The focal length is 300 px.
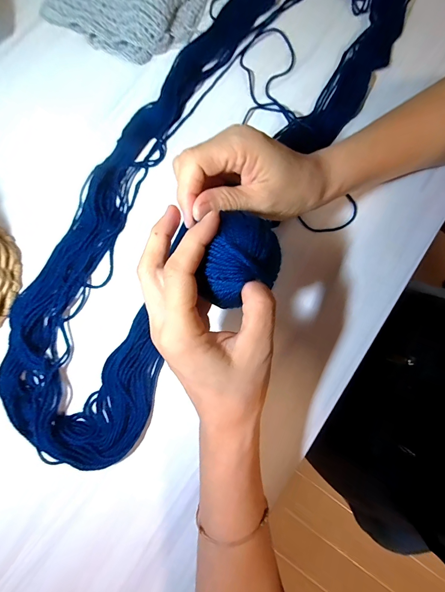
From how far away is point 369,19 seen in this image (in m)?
0.322

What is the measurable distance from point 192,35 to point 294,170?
10.64 inches

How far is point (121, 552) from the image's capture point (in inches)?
10.62

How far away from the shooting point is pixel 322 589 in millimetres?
886

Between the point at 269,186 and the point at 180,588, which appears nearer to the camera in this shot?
the point at 269,186

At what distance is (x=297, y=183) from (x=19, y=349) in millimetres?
276

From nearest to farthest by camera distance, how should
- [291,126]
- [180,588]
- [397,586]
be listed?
[180,588]
[291,126]
[397,586]

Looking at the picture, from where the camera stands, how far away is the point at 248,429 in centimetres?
18.1

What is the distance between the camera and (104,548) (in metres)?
0.274

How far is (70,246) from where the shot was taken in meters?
0.306

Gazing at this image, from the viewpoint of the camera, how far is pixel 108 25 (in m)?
0.356

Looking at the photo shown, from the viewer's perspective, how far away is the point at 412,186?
0.291m

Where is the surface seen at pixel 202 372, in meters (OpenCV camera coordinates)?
(-0.008, 0.043, 0.168)

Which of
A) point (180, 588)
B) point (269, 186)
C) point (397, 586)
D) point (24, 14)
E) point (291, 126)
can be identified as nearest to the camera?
point (269, 186)

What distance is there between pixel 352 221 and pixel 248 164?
5.81 inches

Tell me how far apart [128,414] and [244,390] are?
0.448ft

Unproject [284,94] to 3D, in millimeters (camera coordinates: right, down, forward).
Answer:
(74, -224, 328)

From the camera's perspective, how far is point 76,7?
369 millimetres

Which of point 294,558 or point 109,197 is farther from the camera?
point 294,558

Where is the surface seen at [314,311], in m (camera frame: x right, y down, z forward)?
(0.092, 0.015, 0.275)

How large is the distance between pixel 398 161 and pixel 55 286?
326 mm

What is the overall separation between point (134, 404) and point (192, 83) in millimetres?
338

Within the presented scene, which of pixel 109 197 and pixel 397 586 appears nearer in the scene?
pixel 109 197
